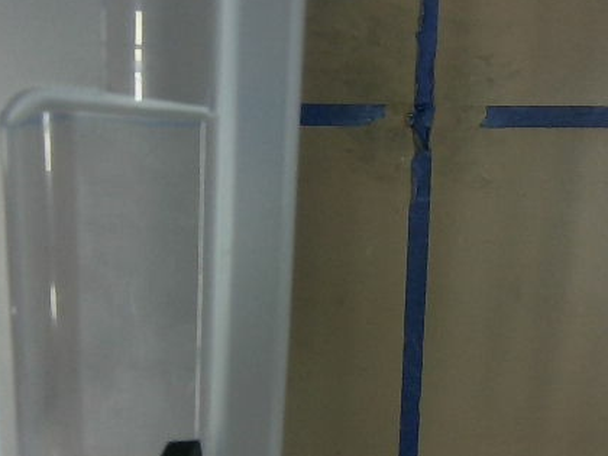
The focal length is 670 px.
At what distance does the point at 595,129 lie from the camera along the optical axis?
30.3 cm

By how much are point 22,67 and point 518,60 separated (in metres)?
0.22

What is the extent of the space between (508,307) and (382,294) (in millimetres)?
64

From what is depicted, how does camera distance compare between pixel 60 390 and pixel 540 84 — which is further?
pixel 60 390

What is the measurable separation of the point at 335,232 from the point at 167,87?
10.2 centimetres

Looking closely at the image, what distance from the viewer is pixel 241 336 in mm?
339

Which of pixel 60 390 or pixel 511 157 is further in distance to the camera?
pixel 60 390

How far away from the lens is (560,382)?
34.0 cm

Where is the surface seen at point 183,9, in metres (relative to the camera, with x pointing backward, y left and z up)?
(-0.298, 0.053, 0.096)

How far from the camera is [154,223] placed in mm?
325

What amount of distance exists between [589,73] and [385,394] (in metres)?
0.19

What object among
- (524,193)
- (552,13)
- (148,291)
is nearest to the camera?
(552,13)

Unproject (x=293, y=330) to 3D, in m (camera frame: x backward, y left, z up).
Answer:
(-0.338, 0.005, -0.051)

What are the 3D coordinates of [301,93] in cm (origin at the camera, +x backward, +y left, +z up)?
(-30.5, 0.1, 6.2)

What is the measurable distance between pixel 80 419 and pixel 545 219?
0.26 m

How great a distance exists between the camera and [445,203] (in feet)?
1.04

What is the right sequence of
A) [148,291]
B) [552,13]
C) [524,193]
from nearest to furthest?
[552,13] < [524,193] < [148,291]

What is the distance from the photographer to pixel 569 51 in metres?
0.29

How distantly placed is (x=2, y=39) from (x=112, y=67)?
0.160ft

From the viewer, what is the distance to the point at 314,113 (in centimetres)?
30.7

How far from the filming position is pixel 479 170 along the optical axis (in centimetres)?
31.1

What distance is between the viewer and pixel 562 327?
331mm

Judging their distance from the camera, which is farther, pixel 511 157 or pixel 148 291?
pixel 148 291
